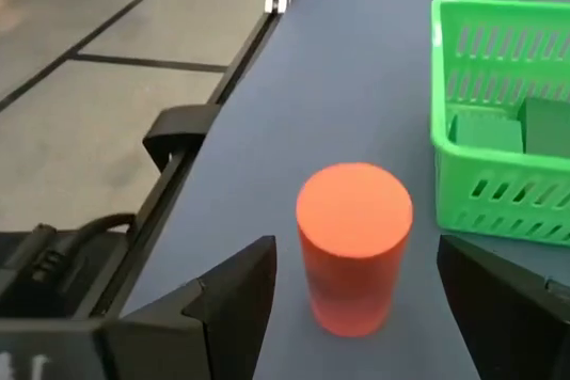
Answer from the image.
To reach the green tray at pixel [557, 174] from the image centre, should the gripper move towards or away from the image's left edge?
Away from
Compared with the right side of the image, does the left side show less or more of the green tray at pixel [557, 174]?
Less
